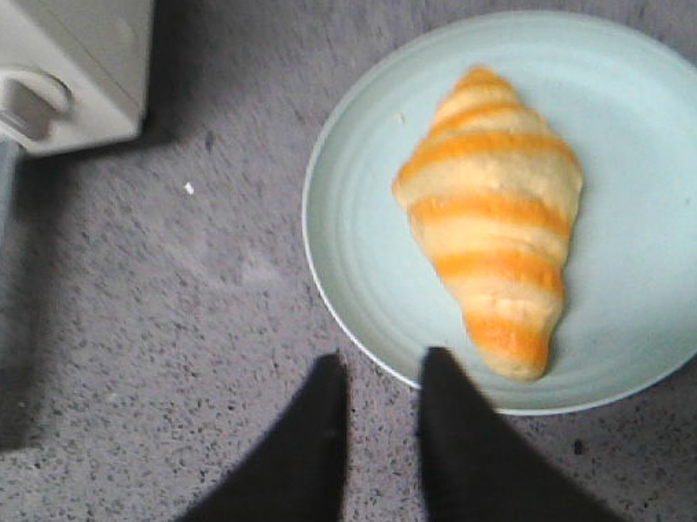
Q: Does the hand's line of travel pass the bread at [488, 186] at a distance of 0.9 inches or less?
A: no
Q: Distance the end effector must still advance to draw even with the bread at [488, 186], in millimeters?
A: 169 millimeters
